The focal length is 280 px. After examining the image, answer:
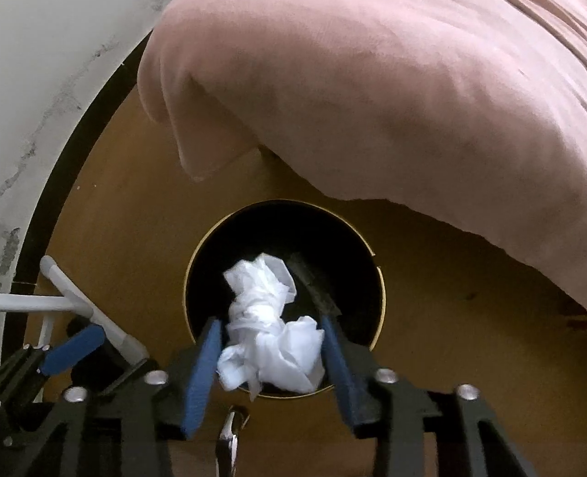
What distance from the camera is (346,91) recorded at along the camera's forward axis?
0.176 m

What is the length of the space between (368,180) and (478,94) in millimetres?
155

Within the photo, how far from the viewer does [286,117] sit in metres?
0.228

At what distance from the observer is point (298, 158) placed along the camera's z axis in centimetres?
30.7

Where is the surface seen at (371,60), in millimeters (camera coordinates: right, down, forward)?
(55, -121, 157)

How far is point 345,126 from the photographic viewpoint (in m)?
0.210

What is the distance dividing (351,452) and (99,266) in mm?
771

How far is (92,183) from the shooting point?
67.4 centimetres

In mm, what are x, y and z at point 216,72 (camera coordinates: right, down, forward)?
(-62, -141, 200)

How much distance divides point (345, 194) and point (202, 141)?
18.3 cm

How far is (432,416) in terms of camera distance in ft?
0.192

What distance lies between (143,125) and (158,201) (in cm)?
27.5

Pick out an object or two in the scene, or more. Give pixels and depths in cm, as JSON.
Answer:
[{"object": "tissue wad", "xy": [266, 322], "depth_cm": 10.8}]

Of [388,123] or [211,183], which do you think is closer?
[388,123]

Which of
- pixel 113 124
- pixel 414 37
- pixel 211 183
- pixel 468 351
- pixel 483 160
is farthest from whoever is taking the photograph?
pixel 113 124

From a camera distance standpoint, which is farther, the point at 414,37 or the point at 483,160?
the point at 483,160

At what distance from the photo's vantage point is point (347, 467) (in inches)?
18.10

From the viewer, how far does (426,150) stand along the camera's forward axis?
0.199 metres
